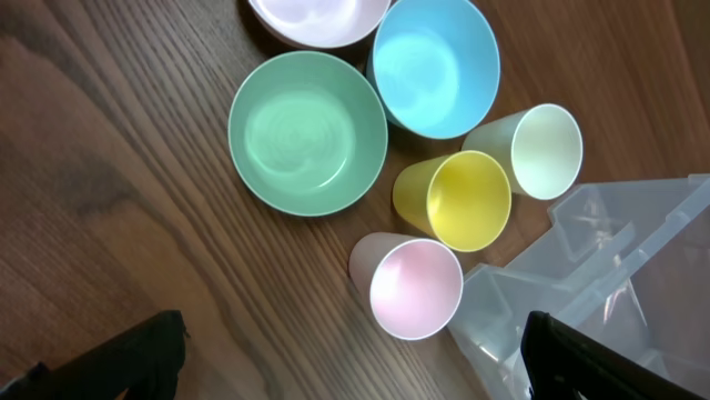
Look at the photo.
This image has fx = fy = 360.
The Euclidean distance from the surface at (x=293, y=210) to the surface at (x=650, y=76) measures 47cm.
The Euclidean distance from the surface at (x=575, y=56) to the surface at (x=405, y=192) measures 27cm.
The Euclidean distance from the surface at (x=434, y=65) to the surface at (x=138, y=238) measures 30cm.
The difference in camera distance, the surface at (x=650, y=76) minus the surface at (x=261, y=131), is 14cm.
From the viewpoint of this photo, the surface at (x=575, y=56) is 40cm away.
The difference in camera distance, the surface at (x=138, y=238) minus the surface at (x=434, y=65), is -6cm.
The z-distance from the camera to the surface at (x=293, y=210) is 27cm.
